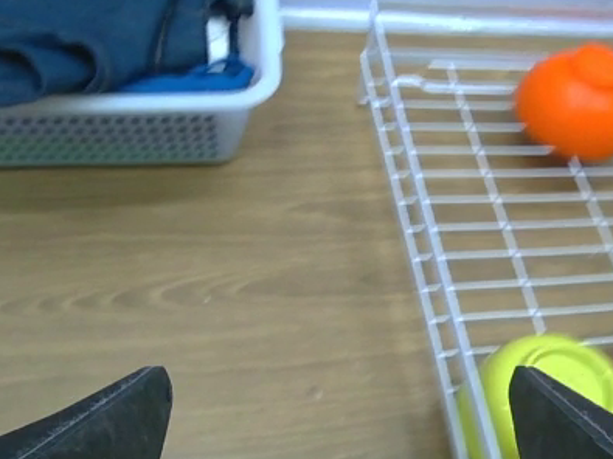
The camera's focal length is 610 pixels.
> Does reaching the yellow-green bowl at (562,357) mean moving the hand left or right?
right
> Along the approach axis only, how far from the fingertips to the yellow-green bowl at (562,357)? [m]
about 0.13 meters
